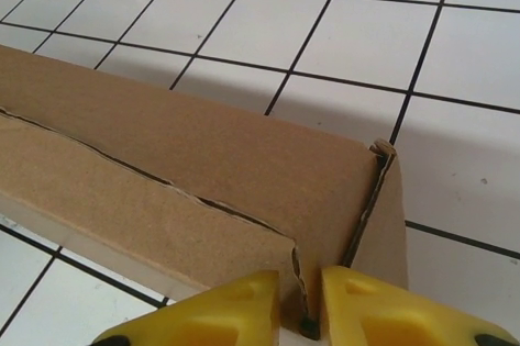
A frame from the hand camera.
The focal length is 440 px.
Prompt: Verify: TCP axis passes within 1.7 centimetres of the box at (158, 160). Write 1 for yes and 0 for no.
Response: 0

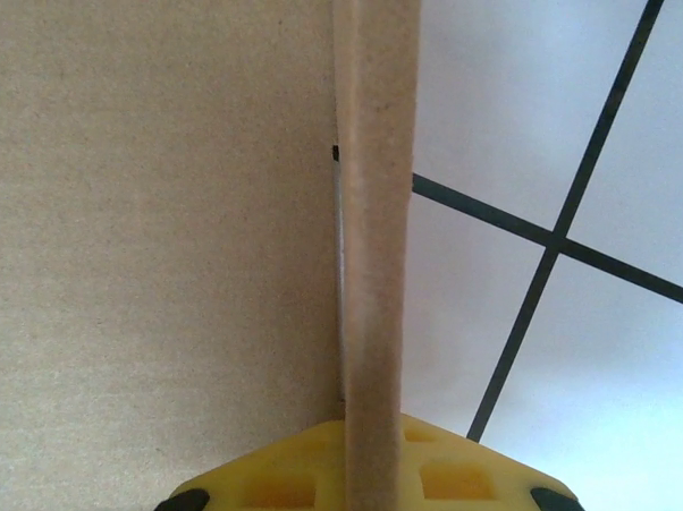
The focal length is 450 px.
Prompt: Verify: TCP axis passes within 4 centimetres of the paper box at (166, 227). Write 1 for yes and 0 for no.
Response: 0

